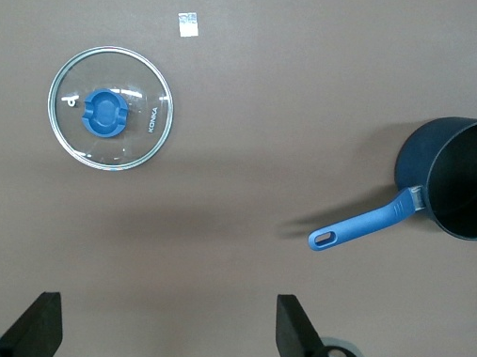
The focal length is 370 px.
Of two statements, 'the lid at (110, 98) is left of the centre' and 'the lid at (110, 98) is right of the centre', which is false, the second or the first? the second
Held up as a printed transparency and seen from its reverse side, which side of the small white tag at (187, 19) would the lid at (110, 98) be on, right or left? right
